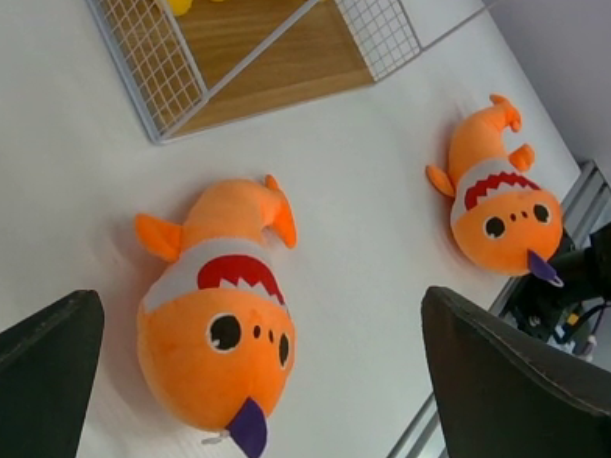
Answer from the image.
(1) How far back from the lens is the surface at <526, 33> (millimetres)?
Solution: 965 millimetres
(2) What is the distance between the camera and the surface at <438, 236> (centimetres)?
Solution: 69.0 centimetres
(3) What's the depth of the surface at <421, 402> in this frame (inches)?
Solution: 23.3 inches
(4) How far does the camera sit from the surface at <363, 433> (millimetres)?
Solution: 534 millimetres
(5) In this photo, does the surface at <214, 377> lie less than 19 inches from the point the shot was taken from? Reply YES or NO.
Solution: YES
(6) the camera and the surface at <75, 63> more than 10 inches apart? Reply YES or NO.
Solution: YES
